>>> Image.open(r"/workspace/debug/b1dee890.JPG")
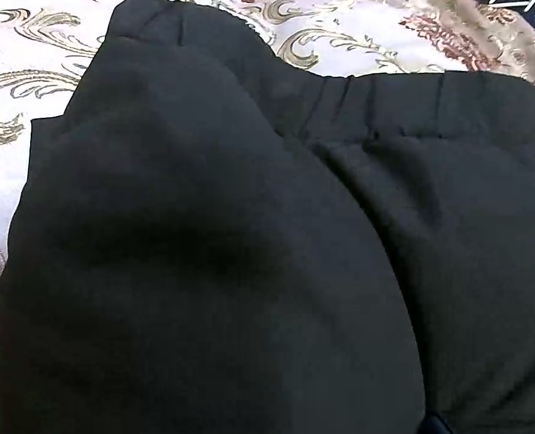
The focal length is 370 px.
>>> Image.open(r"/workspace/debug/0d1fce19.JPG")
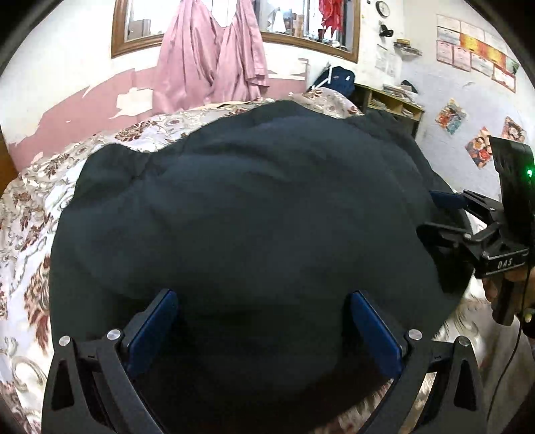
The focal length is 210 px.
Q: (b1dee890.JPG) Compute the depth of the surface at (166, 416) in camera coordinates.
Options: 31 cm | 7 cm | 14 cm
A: 7 cm
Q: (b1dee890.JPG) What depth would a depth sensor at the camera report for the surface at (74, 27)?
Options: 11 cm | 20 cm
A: 20 cm
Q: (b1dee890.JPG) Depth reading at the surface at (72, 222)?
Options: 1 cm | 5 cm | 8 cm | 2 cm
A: 8 cm
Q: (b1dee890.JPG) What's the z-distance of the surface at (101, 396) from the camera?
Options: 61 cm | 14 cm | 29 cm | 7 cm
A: 7 cm
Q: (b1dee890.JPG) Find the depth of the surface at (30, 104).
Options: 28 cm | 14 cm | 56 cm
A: 14 cm
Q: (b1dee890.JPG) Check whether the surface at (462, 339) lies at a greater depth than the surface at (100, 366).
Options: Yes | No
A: Yes
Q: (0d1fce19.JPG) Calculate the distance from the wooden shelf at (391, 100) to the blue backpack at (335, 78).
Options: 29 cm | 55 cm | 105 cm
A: 55 cm
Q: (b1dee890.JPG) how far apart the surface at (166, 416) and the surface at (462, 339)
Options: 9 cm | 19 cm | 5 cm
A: 9 cm
